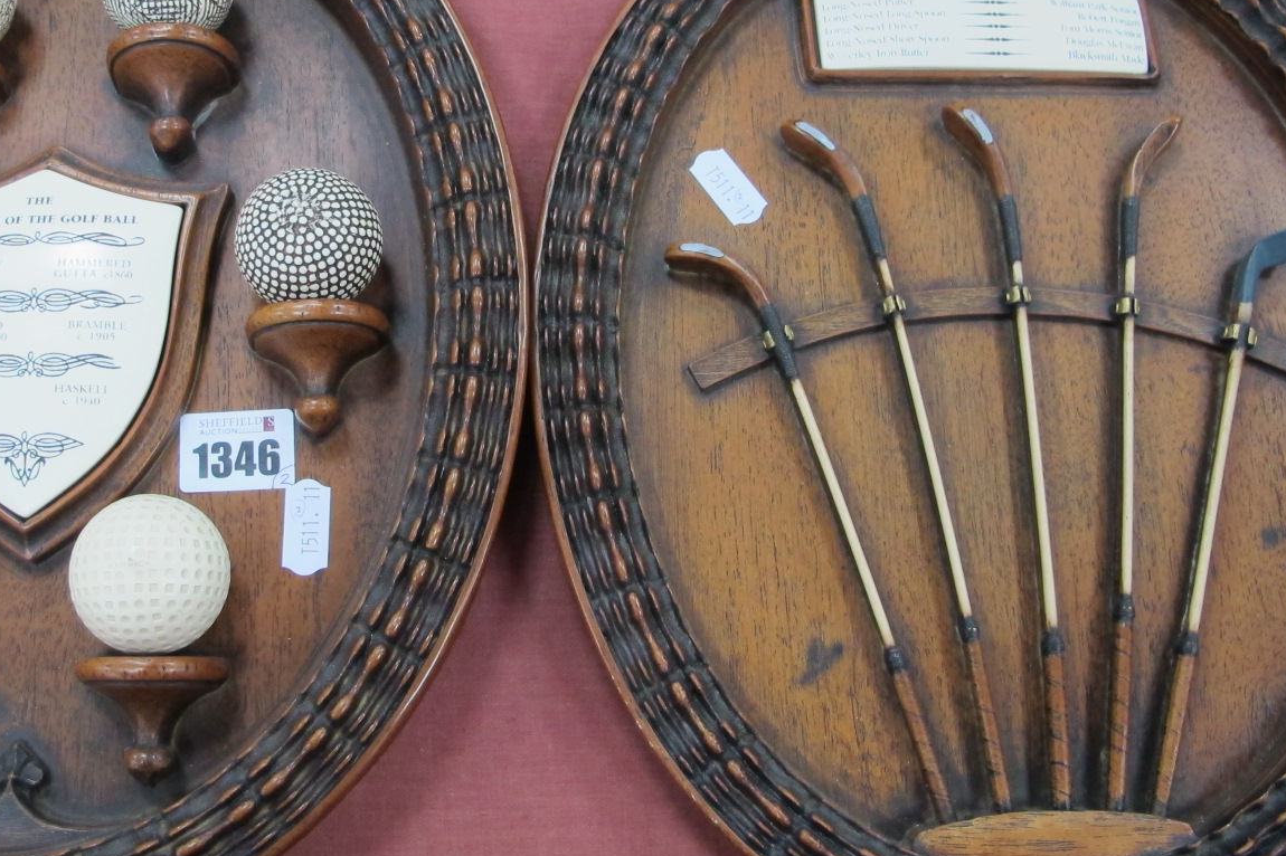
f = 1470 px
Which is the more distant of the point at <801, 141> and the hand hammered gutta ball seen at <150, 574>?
The point at <801, 141>
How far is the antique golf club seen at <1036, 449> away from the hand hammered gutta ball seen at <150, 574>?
240 millimeters
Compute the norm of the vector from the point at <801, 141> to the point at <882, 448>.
92 millimeters
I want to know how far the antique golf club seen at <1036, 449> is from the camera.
404 millimeters
